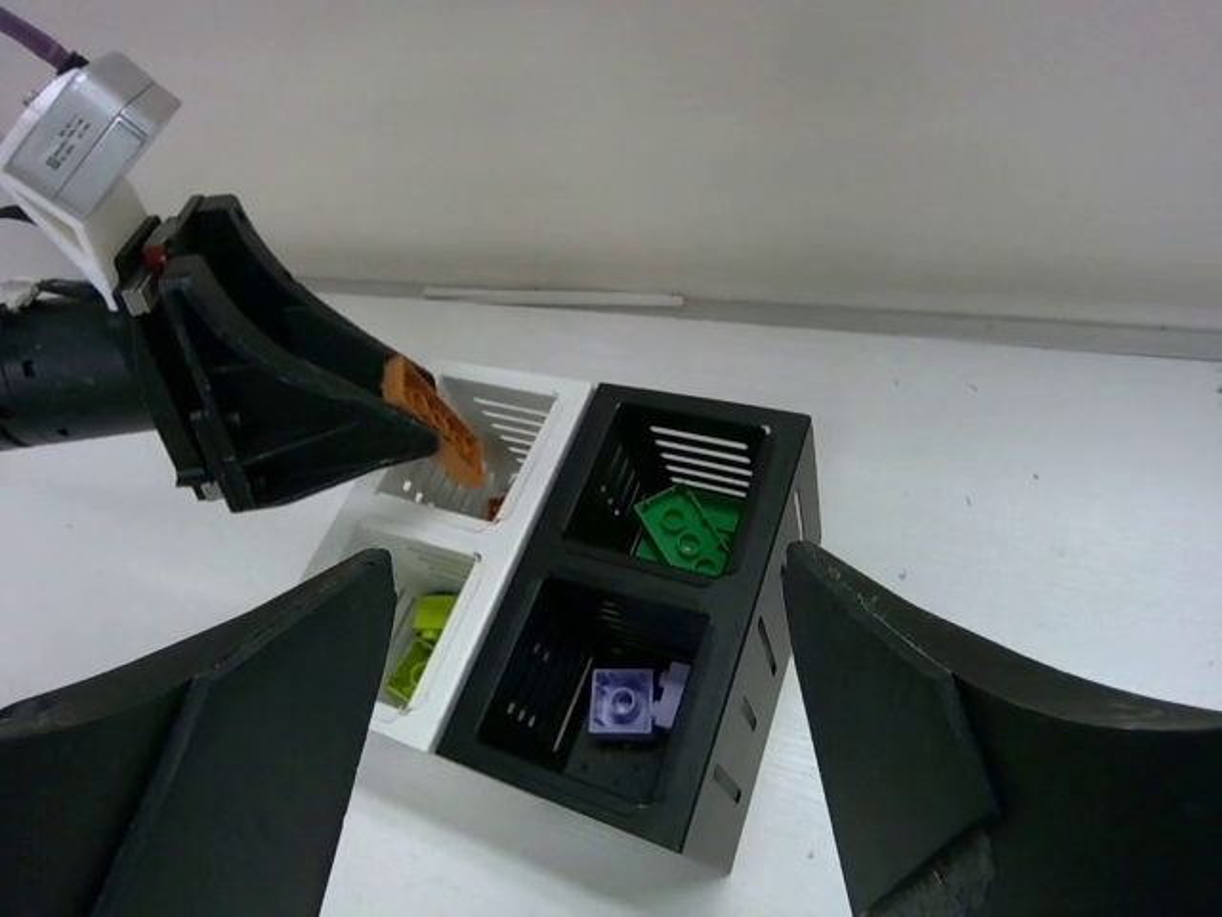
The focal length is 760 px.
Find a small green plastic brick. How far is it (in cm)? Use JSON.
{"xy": [680, 530], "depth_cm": 39.5}
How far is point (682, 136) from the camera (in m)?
0.464
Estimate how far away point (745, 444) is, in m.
0.359
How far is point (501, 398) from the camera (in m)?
0.409
